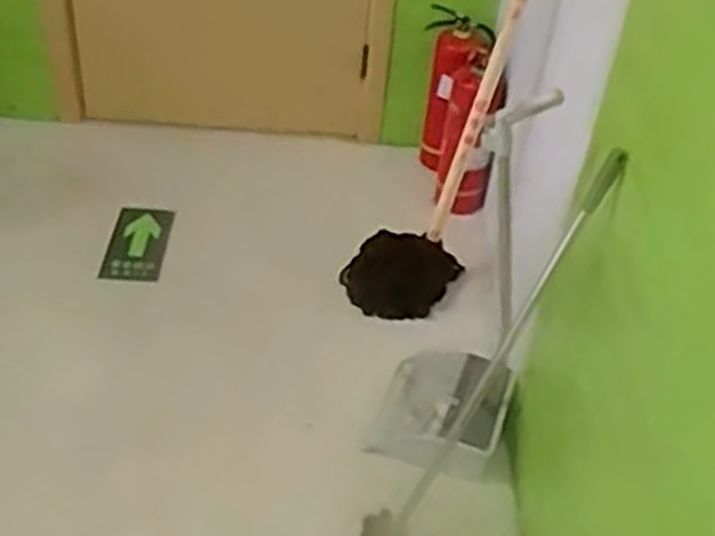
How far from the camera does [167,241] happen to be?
2.410m

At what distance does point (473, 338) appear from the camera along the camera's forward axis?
7.286 feet

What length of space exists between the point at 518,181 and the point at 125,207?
101.2 centimetres

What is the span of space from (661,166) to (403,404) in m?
0.916

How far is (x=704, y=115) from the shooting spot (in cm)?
120.7

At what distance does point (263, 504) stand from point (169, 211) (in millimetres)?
827

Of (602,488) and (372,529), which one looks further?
(372,529)

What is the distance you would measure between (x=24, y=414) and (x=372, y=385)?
873 millimetres

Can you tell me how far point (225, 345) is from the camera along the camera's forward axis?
228.4 centimetres

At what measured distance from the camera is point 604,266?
1.519 metres

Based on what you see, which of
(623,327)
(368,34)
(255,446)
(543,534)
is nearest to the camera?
(623,327)

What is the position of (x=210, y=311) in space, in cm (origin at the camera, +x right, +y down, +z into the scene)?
(-37.0, 10.8, 232.5)

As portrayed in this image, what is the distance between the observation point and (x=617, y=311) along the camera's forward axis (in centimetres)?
148.8

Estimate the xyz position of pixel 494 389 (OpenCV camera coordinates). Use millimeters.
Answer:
(281, 250, 1923)

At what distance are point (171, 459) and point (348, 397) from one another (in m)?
0.453

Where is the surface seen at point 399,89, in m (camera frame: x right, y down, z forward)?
(0.121, -0.513, 2.673)

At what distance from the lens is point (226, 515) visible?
6.954 feet

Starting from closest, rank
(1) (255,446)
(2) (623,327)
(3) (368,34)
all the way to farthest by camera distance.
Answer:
(2) (623,327) → (1) (255,446) → (3) (368,34)

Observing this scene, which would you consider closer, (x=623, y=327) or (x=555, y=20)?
(x=623, y=327)

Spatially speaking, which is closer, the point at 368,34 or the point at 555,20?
the point at 555,20

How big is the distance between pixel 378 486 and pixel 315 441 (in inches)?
7.24

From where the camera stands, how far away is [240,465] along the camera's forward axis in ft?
7.090

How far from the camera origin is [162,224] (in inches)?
95.81
